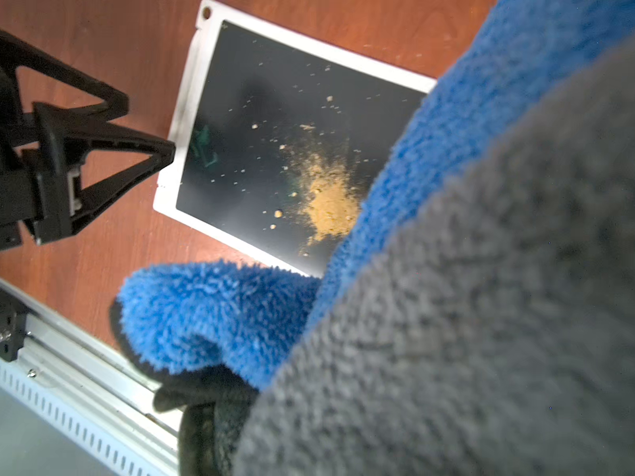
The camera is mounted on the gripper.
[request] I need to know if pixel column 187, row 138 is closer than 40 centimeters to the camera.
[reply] yes
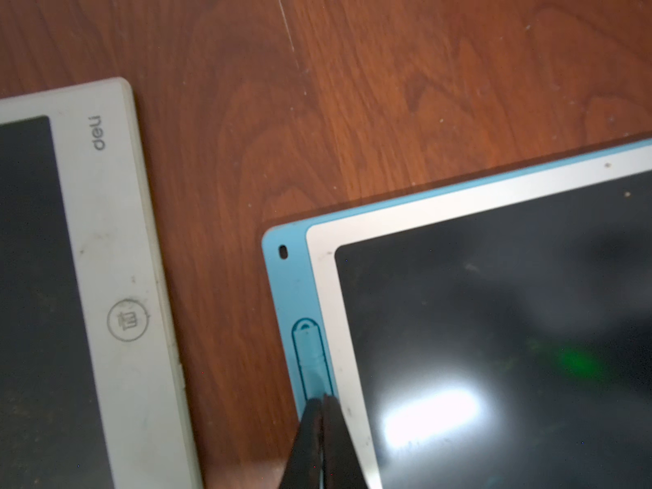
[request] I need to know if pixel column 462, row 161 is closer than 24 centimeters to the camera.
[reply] yes
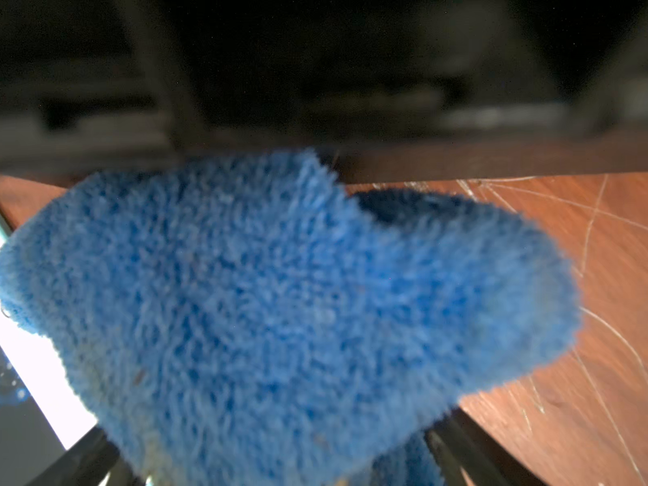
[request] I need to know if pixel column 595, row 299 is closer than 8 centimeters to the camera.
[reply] no
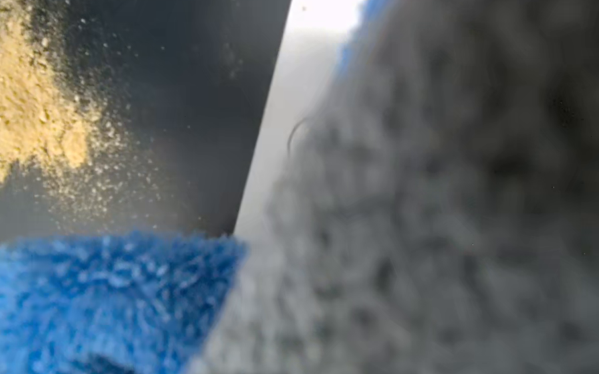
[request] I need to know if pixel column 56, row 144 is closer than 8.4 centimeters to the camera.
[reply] no
